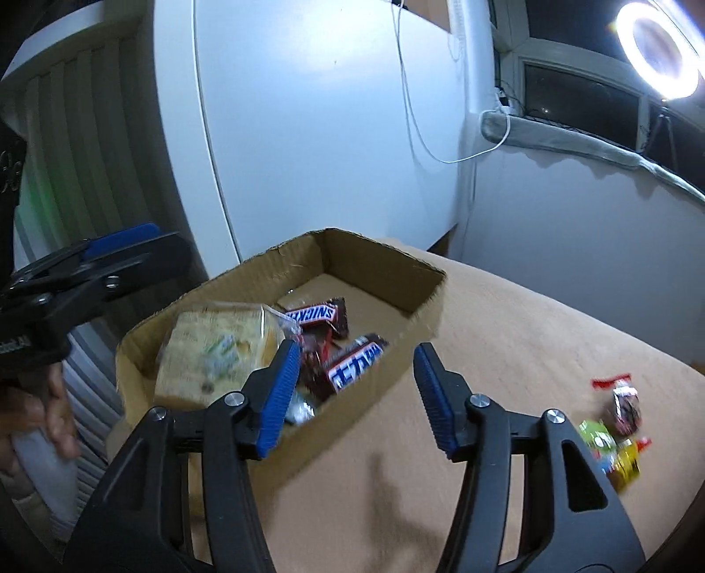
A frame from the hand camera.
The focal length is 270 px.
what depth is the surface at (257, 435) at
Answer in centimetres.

6.3

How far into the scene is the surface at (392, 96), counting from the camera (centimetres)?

34.8

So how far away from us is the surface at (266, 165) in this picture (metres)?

0.249

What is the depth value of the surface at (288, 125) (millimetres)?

248

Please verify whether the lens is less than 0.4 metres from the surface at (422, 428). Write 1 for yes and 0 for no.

1

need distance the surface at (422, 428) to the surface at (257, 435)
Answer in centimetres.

14.8

